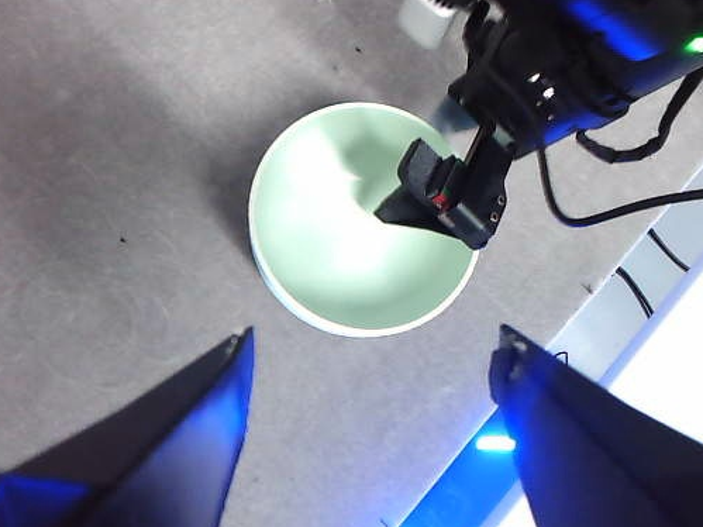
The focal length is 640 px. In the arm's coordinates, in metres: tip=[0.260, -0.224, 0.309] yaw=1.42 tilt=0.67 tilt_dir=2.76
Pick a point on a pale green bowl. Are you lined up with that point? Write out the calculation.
Pale green bowl: pixel (357, 275)
Where the gripper would land if it went straight down: (292, 390)
Error right in the picture ≈ 0.038 m
Error up in the picture ≈ 0.074 m
Picture right, in the arm's axes = (cos(yaw), sin(yaw)) = (cos(1.42), sin(1.42)) = (0.150, 0.989)
Picture up, in the arm's axes = (-sin(yaw), cos(yaw)) = (-0.989, 0.150)
Move = error right × picture right + error up × picture up = 0.038 × (0.150, 0.989) + 0.074 × (-0.989, 0.150) = (-0.067, 0.049) m
Target = tip + move = (0.260, -0.224) + (-0.067, 0.049) = (0.193, -0.175) m
Distance to move = √((-0.067)² + 0.049²) = 0.083 m
Lined up (within 0.02 m)? 0.083 ≥ 0.02, so no
